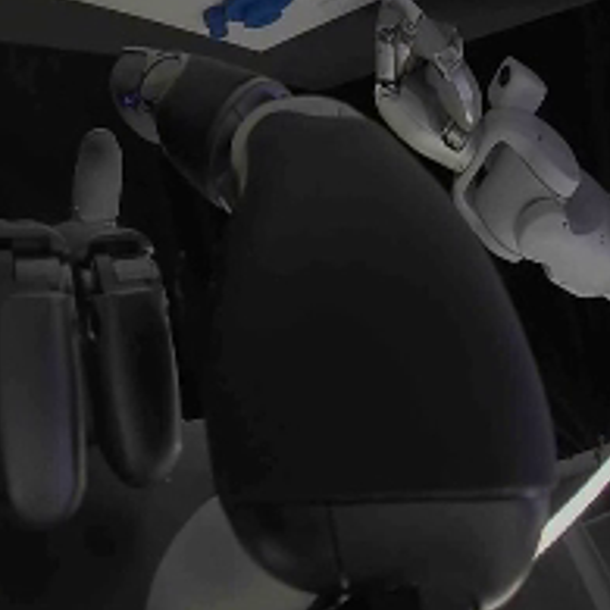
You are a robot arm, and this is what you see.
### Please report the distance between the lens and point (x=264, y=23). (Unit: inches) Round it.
13 in

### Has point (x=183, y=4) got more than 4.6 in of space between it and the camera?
yep

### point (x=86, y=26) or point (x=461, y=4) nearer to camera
point (x=86, y=26)

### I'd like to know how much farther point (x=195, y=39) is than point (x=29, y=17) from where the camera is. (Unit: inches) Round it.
6 in

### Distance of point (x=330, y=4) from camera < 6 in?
nope

